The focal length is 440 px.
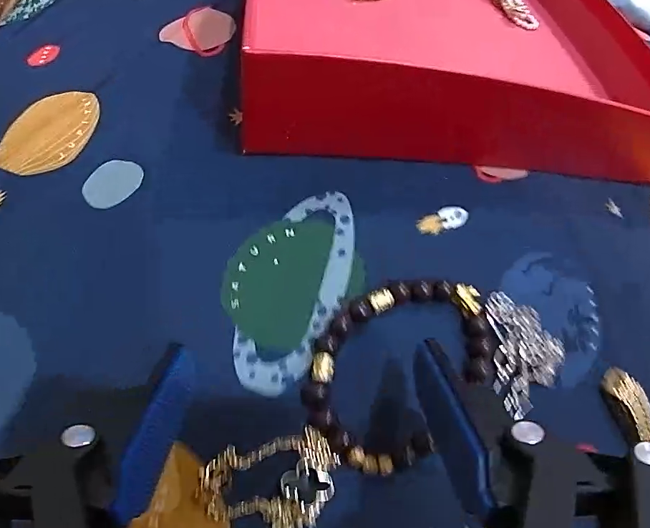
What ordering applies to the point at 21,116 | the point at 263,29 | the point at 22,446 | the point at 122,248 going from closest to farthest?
1. the point at 22,446
2. the point at 122,248
3. the point at 21,116
4. the point at 263,29

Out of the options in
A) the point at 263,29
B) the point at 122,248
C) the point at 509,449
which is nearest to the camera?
the point at 509,449

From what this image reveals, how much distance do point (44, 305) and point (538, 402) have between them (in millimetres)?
173

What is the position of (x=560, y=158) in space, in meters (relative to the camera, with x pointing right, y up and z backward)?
(0.109, 0.046, -0.178)

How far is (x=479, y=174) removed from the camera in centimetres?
17.9

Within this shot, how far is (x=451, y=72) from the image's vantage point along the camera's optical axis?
0.134 meters

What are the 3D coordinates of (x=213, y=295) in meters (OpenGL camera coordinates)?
(-0.036, -0.010, -0.138)

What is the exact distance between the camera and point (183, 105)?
175 millimetres

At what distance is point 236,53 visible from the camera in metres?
0.196

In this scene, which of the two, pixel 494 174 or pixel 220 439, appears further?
pixel 494 174

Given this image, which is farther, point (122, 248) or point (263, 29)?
point (263, 29)

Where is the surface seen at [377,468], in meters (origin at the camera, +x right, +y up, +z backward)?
(0.016, -0.061, -0.121)

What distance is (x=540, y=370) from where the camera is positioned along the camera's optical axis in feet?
0.469

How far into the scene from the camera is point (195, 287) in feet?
0.454

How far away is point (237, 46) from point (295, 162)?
8.3 centimetres

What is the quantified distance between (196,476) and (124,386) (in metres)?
0.035

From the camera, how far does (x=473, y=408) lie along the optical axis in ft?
0.289

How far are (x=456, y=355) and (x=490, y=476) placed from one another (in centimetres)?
7.3

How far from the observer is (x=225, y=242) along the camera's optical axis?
148 mm

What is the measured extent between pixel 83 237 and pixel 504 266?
15.7cm

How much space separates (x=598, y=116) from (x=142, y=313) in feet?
0.630

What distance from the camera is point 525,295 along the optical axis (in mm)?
156
